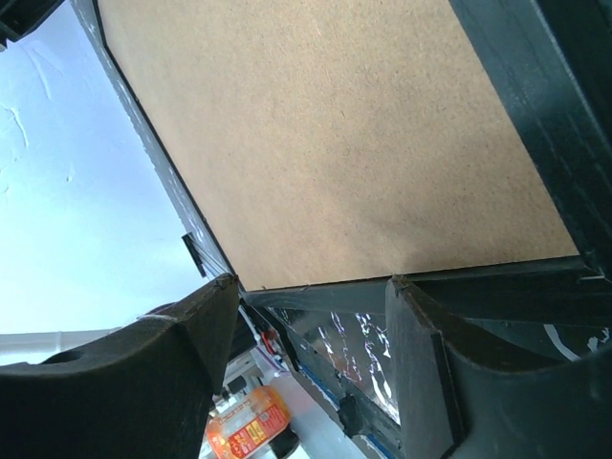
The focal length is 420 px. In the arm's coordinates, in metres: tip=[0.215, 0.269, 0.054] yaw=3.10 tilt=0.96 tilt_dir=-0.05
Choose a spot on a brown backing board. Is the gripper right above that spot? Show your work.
Brown backing board: pixel (331, 121)
Where the gripper would land: (381, 240)
Error right in the image ≈ -0.032 m
Error up in the image ≈ 0.037 m
Image right, in the arm's axes = (cos(yaw), sin(yaw)) = (cos(3.10), sin(3.10)) = (-0.999, 0.042)
Image up, in the arm's axes = (-sin(yaw), cos(yaw)) = (-0.042, -0.999)
Move = error right × image right + error up × image up = -0.032 × (-0.999, 0.042) + 0.037 × (-0.042, -0.999) = (0.030, -0.038) m
Target = tip + move = (0.215, 0.269) + (0.030, -0.038) = (0.245, 0.231) m
Length of the move = √(0.030² + (-0.038)²) = 0.048 m
Lined up (within 0.02 m)? 0.048 ≥ 0.02, so no
